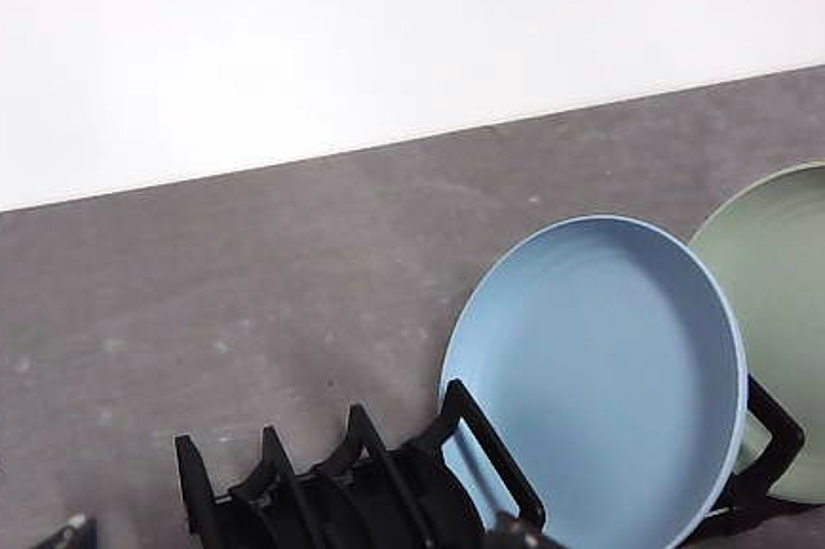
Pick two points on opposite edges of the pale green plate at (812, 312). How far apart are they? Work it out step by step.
Real span ≈ 20.1 cm
Edge pixels: (788, 170), (788, 498)
Span in the image = 498 - 170 = 328 px
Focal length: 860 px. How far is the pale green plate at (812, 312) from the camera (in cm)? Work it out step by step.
Depth = focal length * real span / span in the image = 860 * 20.1 / 328 = 52.7 cm
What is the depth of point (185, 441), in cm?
49.2
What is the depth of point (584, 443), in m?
0.50
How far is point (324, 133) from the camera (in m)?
0.84
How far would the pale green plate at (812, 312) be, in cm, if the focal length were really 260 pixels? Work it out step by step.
Depth = focal length * real span / span in the image = 260 * 20.1 / 328 = 15.9 cm
